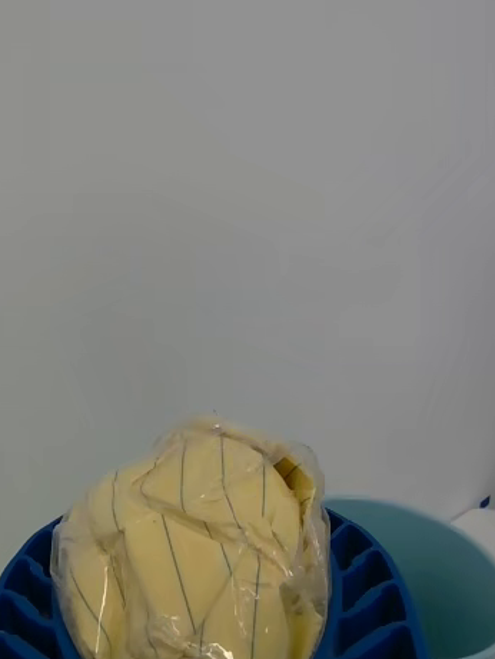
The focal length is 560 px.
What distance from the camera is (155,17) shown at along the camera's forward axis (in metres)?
0.372

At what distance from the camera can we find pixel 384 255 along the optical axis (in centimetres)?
58.2

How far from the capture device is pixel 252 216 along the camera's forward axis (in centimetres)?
46.0

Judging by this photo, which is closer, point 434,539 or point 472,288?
point 434,539

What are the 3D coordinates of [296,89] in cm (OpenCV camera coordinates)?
(4.0, -19.6, 46.4)

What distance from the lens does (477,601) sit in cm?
39.4

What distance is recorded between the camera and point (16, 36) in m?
0.319

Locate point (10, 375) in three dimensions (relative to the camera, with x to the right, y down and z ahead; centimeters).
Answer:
(-15.4, 3.0, 35.4)

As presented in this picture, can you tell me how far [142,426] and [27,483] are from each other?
0.308 feet

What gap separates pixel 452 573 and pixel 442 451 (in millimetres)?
347

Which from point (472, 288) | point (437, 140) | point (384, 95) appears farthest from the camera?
point (472, 288)

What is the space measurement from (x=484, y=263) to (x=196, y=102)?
46.0 centimetres

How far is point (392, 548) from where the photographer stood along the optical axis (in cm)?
45.3

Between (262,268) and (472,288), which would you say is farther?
(472,288)

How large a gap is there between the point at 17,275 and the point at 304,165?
260 mm

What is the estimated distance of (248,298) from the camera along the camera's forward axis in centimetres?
47.4

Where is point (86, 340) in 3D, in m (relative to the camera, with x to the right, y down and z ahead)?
(-0.112, 0.008, 0.384)

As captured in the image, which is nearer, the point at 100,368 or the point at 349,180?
the point at 100,368

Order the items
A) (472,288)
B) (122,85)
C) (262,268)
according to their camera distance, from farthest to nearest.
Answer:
(472,288) > (262,268) > (122,85)

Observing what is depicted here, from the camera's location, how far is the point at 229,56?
1.363 feet

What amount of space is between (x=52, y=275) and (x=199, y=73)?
18.0 centimetres

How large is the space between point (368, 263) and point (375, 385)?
13.7 cm

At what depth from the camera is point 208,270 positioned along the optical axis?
44.1 cm
